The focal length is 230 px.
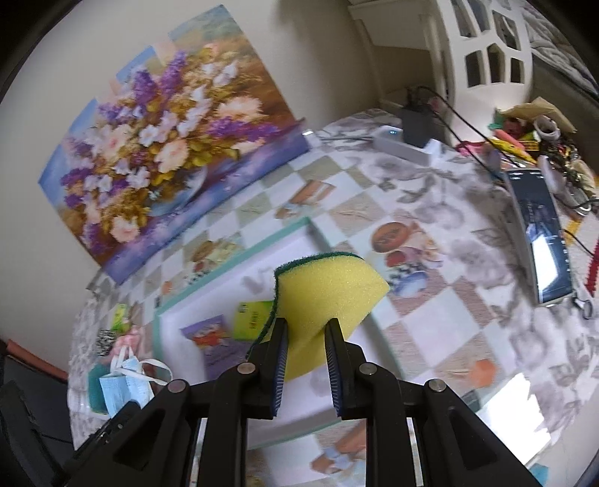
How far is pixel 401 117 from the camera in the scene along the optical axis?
26.8 cm

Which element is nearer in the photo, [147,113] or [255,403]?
[255,403]

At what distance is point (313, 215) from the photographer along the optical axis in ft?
1.085

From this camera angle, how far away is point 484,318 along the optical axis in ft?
0.587

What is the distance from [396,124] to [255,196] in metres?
0.328

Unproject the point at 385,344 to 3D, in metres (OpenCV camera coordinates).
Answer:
(0.075, 0.074, 0.192)

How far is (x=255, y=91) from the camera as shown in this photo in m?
0.333

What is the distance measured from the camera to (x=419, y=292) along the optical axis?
22.3 centimetres

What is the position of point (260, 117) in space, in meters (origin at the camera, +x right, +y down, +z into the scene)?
(-0.082, -0.276, 0.366)

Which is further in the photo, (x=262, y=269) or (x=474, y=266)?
(x=262, y=269)

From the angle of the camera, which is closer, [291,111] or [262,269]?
[262,269]

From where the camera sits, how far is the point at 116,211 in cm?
37.7

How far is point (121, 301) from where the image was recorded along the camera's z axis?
1.441ft

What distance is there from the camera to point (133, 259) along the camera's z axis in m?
0.448

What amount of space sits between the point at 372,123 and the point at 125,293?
70.2 cm

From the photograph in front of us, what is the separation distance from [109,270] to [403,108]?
71.7 centimetres

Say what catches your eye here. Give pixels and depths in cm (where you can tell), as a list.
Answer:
- masks (125, 386)
- yellow sponge (329, 296): 11.9 cm
- phone (539, 232)

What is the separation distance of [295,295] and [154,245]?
47.5cm
